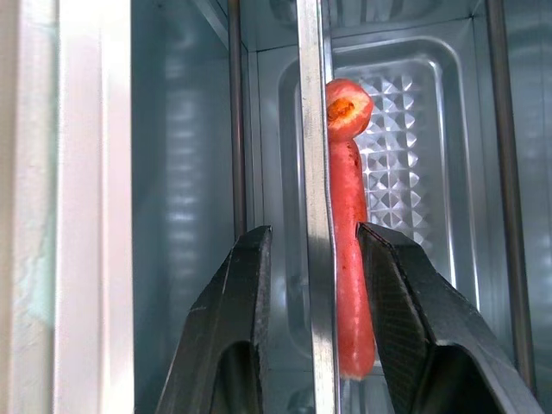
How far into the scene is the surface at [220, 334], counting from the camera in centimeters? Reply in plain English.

About 6.0 cm.

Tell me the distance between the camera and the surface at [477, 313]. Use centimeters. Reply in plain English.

I'd estimate 6.2 cm.

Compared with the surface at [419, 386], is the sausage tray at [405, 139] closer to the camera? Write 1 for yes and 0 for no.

0

